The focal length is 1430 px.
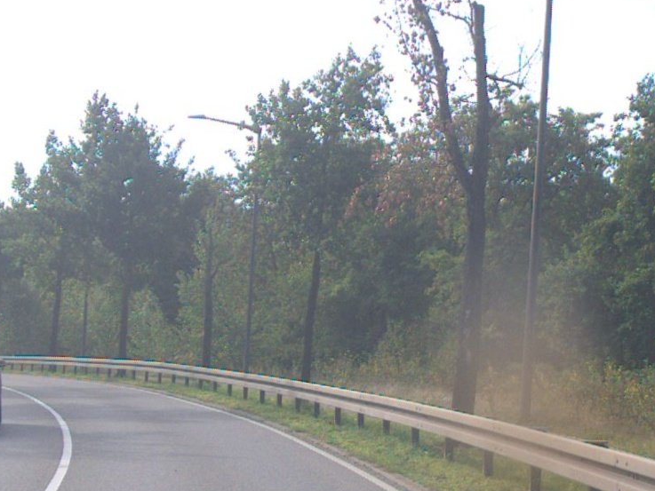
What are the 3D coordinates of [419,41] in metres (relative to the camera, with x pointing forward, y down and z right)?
(19.90, -2.67, 1.28)

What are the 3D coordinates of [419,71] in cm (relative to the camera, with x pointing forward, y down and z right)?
(2028, -232, 130)

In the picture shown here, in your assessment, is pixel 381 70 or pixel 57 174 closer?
pixel 381 70

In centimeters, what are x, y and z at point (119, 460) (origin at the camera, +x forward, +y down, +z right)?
(1985, 285, -288)

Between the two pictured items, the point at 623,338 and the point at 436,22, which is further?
the point at 623,338

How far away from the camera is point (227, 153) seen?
109 ft

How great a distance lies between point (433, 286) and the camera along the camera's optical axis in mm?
55101

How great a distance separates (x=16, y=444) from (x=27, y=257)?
139ft

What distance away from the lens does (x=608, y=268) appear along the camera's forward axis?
178 ft

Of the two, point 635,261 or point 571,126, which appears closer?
point 635,261

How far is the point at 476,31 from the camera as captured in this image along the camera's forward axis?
67.1 feet

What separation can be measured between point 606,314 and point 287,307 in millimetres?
20241

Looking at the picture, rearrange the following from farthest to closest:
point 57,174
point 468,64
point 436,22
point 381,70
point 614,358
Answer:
point 57,174, point 614,358, point 381,70, point 436,22, point 468,64

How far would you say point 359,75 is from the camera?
33.1 m

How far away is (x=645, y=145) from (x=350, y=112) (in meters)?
15.9

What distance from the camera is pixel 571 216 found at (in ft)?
178

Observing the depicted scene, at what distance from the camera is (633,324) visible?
43.1 meters

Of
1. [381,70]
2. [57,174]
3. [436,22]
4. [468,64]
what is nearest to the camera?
[468,64]

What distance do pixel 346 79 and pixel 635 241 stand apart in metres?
15.1

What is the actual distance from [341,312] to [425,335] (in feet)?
19.7

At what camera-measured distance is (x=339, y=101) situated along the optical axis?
107 feet

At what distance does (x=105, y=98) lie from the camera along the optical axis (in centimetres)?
5577

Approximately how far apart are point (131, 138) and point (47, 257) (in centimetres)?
1276
